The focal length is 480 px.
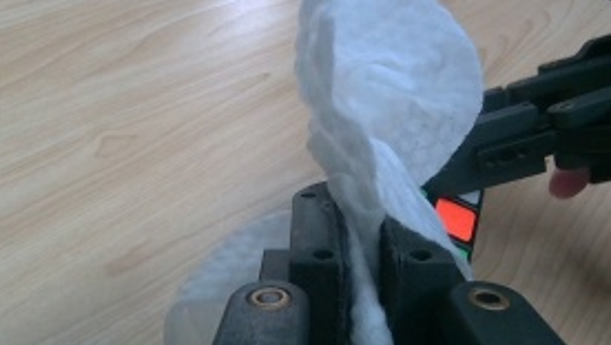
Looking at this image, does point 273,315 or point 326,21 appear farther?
point 326,21

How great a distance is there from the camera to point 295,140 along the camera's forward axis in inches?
10.10

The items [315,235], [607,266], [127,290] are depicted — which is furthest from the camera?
[607,266]

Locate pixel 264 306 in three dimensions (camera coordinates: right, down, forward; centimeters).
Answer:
(-0.6, 2.0, 7.0)

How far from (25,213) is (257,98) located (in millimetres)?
131

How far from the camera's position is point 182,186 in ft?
0.723

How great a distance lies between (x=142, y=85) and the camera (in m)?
0.259

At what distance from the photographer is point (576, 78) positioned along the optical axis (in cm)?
18.7

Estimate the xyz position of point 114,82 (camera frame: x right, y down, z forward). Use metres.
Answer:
(-0.101, -0.047, 0.255)

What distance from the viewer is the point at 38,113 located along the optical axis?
0.756 feet

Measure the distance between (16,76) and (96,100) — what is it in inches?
1.65

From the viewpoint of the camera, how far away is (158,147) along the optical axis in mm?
233

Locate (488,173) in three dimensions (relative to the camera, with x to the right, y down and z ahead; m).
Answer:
(0.063, 0.001, 0.165)

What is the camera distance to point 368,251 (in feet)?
0.308

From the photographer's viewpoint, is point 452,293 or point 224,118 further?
point 224,118

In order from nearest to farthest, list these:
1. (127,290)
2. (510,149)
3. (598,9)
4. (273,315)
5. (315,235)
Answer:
(273,315)
(315,235)
(510,149)
(127,290)
(598,9)

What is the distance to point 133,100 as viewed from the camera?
250mm

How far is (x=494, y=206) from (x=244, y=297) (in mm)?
216

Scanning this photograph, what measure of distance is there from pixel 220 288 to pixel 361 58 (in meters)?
0.061

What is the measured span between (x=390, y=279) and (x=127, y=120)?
7.61 inches

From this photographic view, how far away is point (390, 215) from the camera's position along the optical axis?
92 millimetres

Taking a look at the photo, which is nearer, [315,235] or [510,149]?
[315,235]

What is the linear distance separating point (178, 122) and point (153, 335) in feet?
0.373
